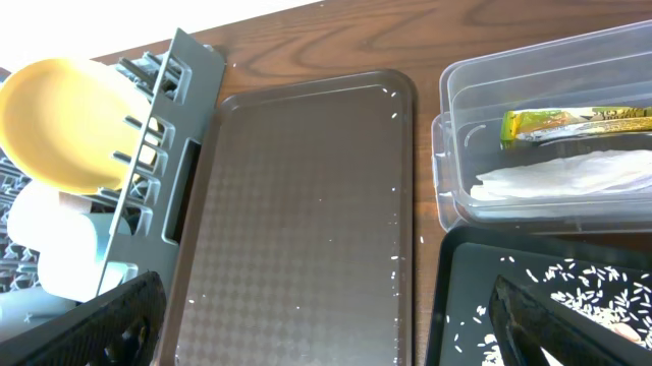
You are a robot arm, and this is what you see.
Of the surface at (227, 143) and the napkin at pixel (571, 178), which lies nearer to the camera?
The napkin at pixel (571, 178) is in front.
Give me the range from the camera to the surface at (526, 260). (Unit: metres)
It's about 0.301 metres away.
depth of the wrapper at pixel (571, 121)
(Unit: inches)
I'd estimate 11.9 inches.
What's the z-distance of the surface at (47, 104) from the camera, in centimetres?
Looks like 41.5 centimetres.
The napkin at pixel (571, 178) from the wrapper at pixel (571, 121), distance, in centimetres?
Just about 5.5 centimetres.
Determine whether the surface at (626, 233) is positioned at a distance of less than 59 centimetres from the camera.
Yes
